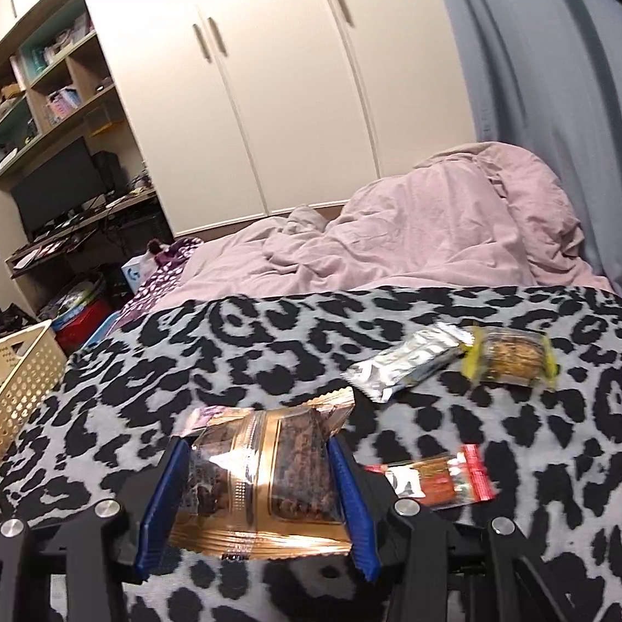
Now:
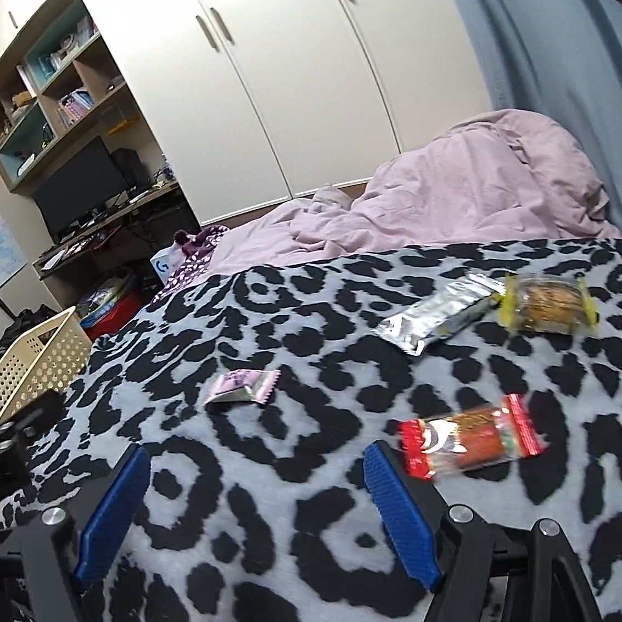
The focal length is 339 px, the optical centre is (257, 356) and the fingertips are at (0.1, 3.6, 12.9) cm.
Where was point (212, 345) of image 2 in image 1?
[187, 376]
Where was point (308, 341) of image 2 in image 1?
[280, 379]
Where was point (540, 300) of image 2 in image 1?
[504, 355]
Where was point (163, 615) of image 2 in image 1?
out of view
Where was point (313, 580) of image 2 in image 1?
[283, 604]
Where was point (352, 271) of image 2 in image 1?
[325, 309]
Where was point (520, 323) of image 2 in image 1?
[483, 374]
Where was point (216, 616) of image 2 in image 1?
out of view
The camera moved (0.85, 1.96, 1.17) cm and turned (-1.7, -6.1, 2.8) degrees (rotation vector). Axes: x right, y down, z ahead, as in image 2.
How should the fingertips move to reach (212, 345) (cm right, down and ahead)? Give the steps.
Match in image 1: (187, 376)
Lens distortion: small
Without the rotation = (187, 376) rotated by (1.7, 6.1, -2.8) degrees = (225, 368)
Disparity in y = 368 - 345 = 23 px
Pixels from centre = 368 - 356 = 12 px
Depth = (focal length · move down - pixels from centre · move ahead) / disparity = (339 · 1.96 - 12 · 1.17) / 23 = (664.44 - 14.04) / 23 = 650.4 / 23 = 28.3 cm
Right of the camera = (x - centre x) · depth / focal length = (212 - 257) · 28.3 / 339 = -3.8 cm
Down from the camera = (y - centre y) · depth / focal length = (345 - 356) · 28.3 / 339 = -0.9 cm
Offset = (right, down, depth) - fingertips = (-3.8, -0.9, 28.3) - (0.1, 3.6, 12.9) = (-3.9, -4.5, 15.4) cm
Would closing now pinch that exact spot? no
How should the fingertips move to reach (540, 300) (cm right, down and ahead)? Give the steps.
Match in image 1: (504, 355)
Lens distortion: too large to triangulate
Estimated depth ≈ 14.8 cm
Right of the camera ≈ 17.0 cm
Down from the camera ≈ -3.3 cm
Offset = (right, down, depth) - fingertips = (17.0, -3.3, 14.8) - (0.1, 3.6, 12.9) = (16.9, -6.9, 1.9) cm
Would closing now pinch that exact spot? no
